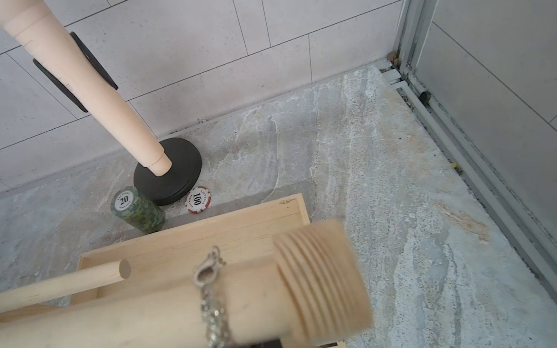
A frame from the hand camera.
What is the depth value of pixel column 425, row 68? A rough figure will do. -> 43 centimetres.
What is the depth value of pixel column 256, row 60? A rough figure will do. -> 40 centimetres.
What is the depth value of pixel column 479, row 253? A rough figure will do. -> 28 centimetres.
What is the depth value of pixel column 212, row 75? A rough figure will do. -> 40 centimetres.
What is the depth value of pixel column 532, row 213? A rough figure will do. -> 33 centimetres.
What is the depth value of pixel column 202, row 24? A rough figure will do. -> 34 centimetres.
